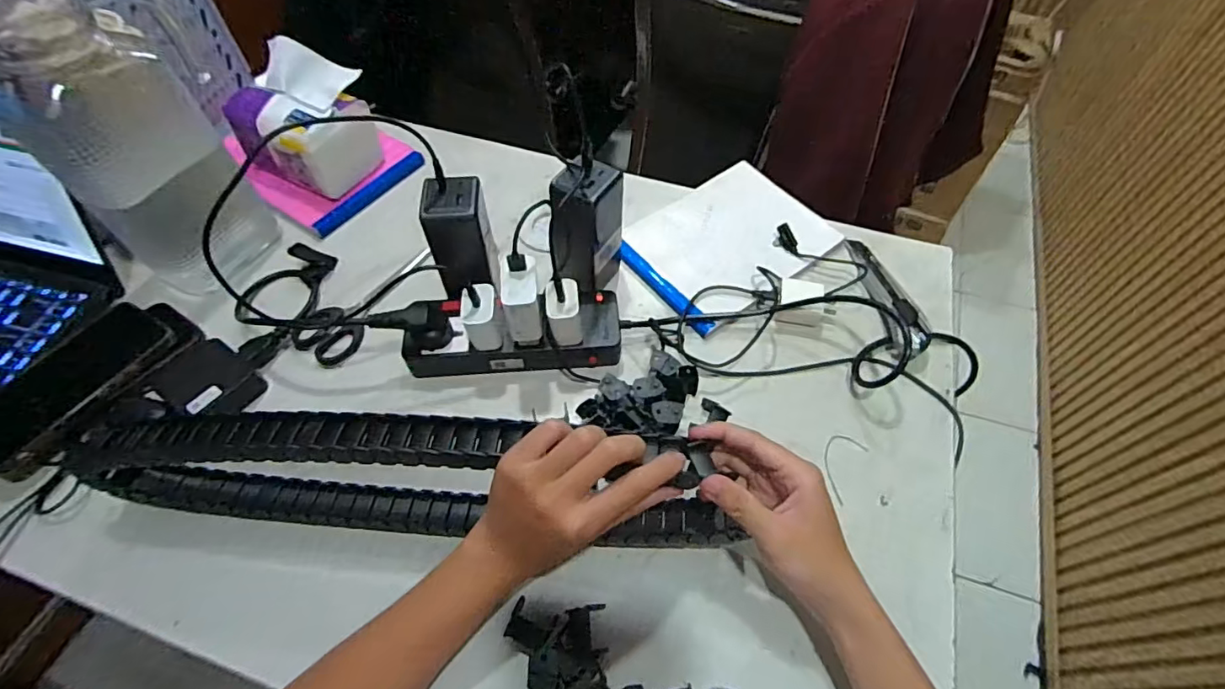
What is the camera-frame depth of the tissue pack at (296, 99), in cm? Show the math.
Edge pixels: (232, 95), (380, 163)
True size across the line of sight ≈ 18.5 cm
Apparent size = √((380 - 232)² + (163 - 95)²) = 163 px
Focal length ≈ 550 px
Distance = focal length × true size / apparent size = 550 × 18.5 / 163 = 62.4 cm
